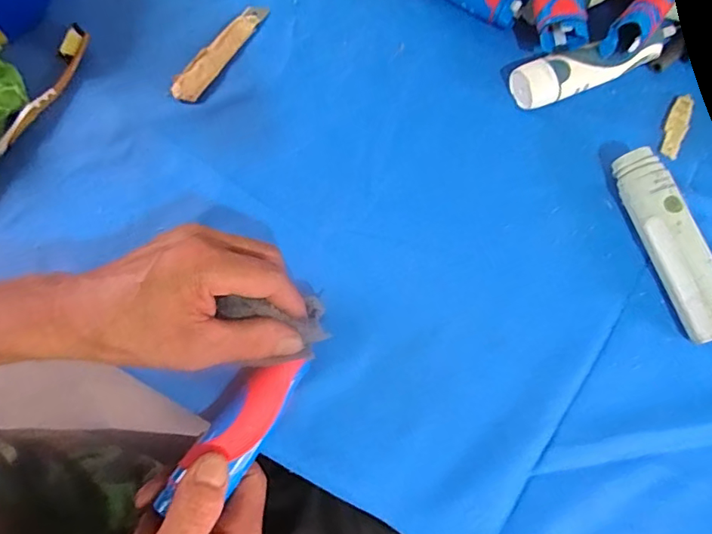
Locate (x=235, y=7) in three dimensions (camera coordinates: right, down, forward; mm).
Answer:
(-102, -221, 438)

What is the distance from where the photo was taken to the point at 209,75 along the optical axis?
415 mm

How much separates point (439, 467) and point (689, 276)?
21.3 cm

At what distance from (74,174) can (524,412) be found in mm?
365

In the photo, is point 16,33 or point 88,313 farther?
point 16,33

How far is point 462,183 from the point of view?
15.62 inches

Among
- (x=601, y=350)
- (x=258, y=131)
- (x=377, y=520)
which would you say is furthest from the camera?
(x=258, y=131)

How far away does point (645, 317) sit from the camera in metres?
0.36

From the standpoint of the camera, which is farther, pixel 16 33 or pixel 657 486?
pixel 16 33

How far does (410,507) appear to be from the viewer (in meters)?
0.33

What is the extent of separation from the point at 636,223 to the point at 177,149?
346 mm

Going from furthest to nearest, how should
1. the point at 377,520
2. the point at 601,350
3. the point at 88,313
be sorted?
the point at 601,350
the point at 377,520
the point at 88,313

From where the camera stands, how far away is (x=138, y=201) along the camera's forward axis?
1.254ft

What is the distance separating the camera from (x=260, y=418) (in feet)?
1.03

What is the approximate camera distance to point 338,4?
1.456ft

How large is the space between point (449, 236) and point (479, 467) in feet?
0.53

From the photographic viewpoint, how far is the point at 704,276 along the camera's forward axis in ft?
1.13

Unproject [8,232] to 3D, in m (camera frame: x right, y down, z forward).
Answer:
(-0.250, -0.025, 0.369)

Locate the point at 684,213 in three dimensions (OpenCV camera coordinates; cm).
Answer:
(22.6, -3.7, 35.3)

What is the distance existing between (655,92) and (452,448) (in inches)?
13.07

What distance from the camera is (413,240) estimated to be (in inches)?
15.05

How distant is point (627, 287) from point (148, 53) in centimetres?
41.3
